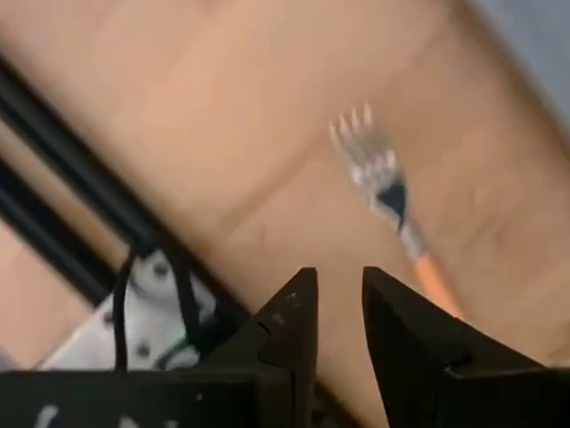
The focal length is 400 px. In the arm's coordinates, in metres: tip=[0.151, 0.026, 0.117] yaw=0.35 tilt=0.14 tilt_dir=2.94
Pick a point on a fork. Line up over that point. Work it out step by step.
Fork: pixel (385, 187)
Spot straight below the gripper: (353, 183)
Error right in the image ≈ 0.020 m
Error up in the image ≈ -0.002 m
Image right, in the arm's axes = (cos(yaw), sin(yaw)) = (cos(0.35), sin(0.35)) = (0.939, 0.343)
Image up, in the arm's axes = (-sin(yaw), cos(yaw)) = (-0.343, 0.939)
Move = error right × image right + error up × image up = 0.020 × (0.939, 0.343) + (-0.002) × (-0.343, 0.939) = (0.019, 0.005) m
Target = tip + move = (0.151, 0.026) + (0.019, 0.005) = (0.170, 0.031) m
Length of the move = √(0.019² + 0.005²) = 0.01965 m
Lined up before moving (within 0.02 m)? 0.01965 < 0.02, so yes
